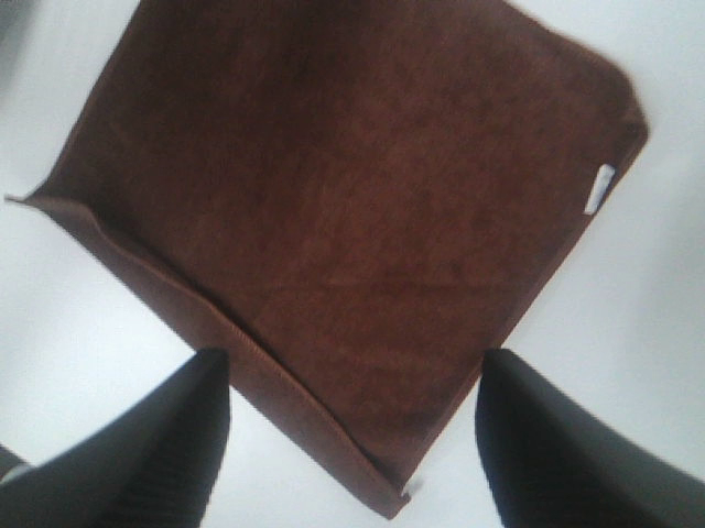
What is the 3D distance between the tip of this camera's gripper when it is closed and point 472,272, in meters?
0.182

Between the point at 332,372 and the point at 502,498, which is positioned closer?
the point at 502,498

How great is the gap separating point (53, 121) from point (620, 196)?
347 millimetres

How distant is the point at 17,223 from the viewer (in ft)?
1.179

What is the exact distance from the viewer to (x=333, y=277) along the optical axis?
1.017ft

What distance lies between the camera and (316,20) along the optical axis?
320 millimetres

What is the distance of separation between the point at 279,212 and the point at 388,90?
0.306 feet

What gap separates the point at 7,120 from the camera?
1.214ft

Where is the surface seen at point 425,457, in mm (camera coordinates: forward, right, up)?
(301, 40, -115)

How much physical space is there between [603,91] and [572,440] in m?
0.253

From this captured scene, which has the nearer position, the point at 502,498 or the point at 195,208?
the point at 502,498

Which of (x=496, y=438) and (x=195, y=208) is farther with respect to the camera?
(x=195, y=208)

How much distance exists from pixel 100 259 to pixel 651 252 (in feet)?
1.024

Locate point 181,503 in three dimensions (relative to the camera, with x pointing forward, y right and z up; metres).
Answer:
(0.091, -0.028, -0.042)

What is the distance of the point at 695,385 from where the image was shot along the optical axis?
27.6 cm

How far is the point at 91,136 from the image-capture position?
1.152 feet

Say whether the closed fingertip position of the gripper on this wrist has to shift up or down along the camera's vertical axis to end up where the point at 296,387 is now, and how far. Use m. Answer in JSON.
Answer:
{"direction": "down", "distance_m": 0.050}

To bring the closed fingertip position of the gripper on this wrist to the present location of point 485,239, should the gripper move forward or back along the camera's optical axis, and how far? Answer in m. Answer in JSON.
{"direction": "forward", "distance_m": 0.169}

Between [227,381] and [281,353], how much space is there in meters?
0.203

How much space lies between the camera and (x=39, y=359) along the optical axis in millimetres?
353

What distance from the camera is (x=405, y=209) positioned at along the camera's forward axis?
0.983ft

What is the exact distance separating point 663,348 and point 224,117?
0.893 feet

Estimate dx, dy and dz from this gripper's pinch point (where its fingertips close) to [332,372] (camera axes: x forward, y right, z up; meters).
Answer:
(0.189, -0.012, -0.040)

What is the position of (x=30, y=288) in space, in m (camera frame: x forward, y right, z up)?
(0.356, -0.206, -0.028)

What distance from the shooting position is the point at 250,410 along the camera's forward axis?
32.4 cm
